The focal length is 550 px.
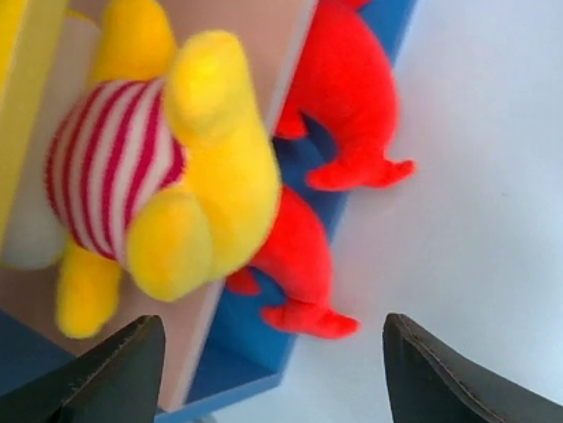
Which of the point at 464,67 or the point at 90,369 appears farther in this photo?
the point at 464,67

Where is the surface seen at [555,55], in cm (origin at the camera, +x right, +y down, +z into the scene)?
(16.7, -9.4, 34.4)

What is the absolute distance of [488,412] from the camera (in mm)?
80

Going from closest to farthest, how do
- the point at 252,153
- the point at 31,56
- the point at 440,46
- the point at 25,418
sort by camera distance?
the point at 25,418
the point at 31,56
the point at 252,153
the point at 440,46

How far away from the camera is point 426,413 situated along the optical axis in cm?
10.6

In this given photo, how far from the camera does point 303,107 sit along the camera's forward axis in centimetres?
35.6

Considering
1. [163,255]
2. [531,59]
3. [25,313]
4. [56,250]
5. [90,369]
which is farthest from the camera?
[531,59]

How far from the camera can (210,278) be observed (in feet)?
0.742

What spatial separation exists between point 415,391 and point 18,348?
0.249 metres

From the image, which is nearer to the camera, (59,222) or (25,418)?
(25,418)

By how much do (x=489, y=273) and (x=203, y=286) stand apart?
18.5 centimetres

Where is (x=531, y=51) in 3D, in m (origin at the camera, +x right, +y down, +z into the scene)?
(0.155, -0.099, 0.350)

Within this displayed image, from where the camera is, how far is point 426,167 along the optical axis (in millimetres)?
370

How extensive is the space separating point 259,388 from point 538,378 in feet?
0.584

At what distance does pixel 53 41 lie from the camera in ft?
0.504

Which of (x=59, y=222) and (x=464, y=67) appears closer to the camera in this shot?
(x=59, y=222)

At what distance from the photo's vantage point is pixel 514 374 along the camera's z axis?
0.331 metres

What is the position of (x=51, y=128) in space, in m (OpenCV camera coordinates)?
(-0.096, -0.034, 0.228)

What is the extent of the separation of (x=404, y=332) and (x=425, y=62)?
29.1 centimetres

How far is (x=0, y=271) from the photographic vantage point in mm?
335

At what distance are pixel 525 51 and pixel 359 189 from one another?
0.134m

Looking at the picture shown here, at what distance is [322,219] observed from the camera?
38.2 cm

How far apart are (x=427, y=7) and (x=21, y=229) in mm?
295
